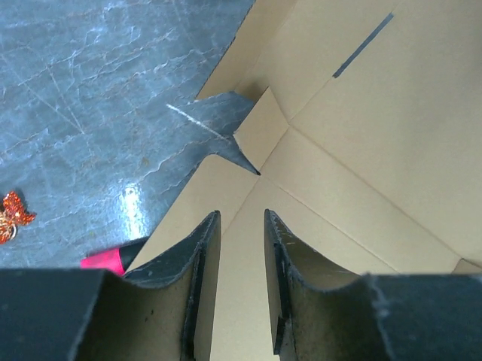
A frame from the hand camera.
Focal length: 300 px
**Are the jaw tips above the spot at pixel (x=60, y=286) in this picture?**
yes

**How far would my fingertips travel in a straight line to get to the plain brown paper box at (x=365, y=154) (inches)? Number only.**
8.1

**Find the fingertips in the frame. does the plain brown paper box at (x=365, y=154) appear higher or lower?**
higher

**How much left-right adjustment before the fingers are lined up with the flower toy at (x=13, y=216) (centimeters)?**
18.8 to the left

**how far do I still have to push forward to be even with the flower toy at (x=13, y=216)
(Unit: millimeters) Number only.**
50

